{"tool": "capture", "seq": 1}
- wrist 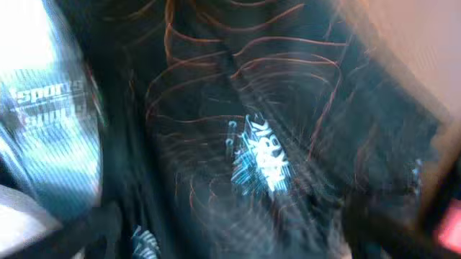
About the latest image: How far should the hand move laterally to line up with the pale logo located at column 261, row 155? Just about 28 millimetres right.
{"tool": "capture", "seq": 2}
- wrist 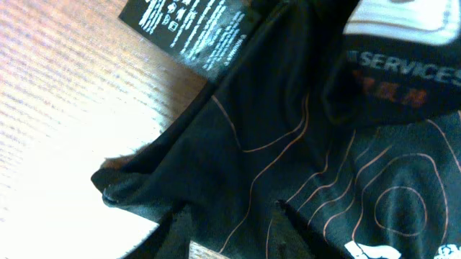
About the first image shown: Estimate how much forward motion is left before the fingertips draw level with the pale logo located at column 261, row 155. It's 118 millimetres.
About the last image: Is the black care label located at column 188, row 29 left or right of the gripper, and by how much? Around 16 millimetres left.
